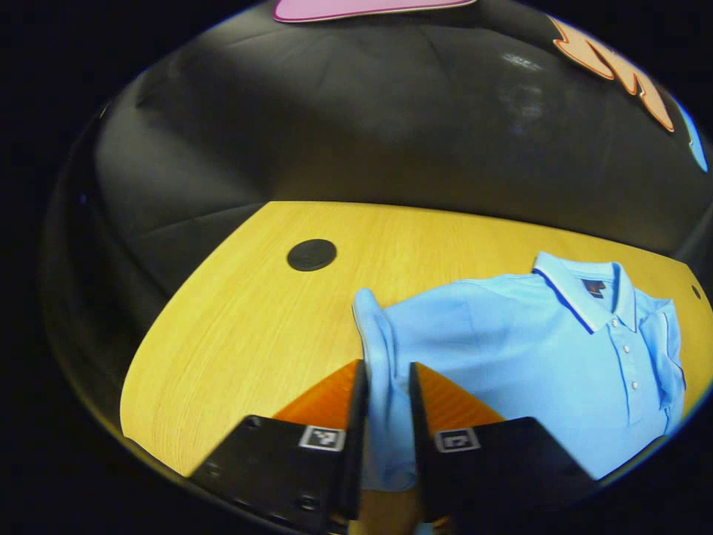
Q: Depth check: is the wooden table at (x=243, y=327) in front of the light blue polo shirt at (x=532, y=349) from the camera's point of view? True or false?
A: false
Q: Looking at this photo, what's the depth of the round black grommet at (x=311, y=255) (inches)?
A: 9.2
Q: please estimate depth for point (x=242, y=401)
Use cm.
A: 12.1
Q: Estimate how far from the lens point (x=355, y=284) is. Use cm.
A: 19.8
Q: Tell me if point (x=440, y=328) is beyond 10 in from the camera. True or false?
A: false
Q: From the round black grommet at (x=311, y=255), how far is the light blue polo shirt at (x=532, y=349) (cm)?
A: 21.7
